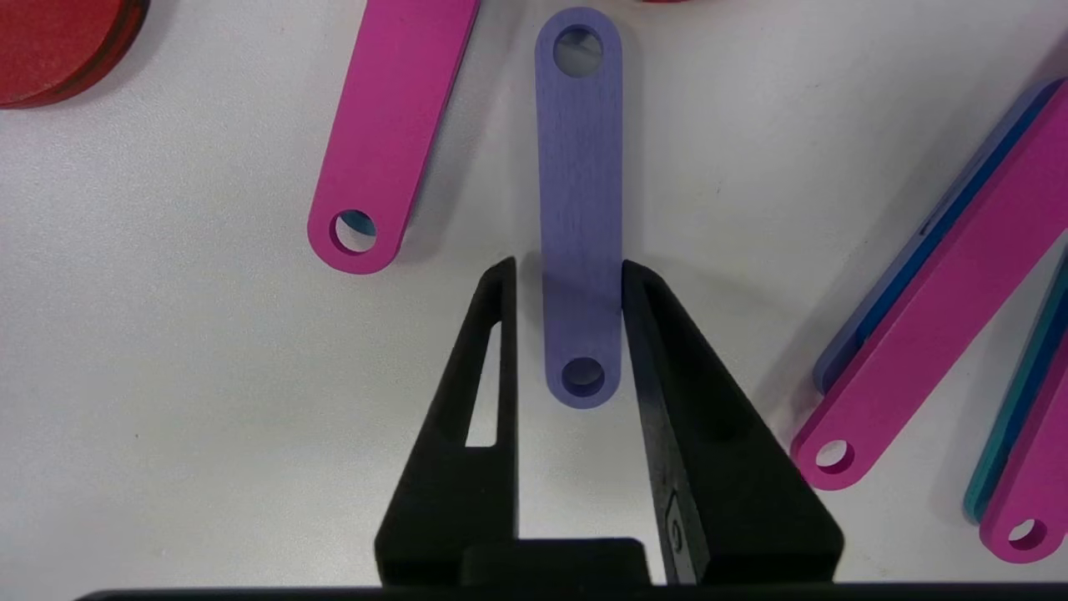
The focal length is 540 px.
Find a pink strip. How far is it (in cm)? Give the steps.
Position in the image: (413, 30)
Edge pixels: (337, 112), (432, 142)
Size in pixels = sqrt((432 - 337)^2 + (142 - 112)^2) = 100 px
Physical size: about 2.0 cm
Depth = focal length * physical size / size in pixels = 540 * 2.0 / 100 = 10.8 cm
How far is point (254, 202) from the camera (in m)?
0.12
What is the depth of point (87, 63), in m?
0.11
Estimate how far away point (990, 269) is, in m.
0.12
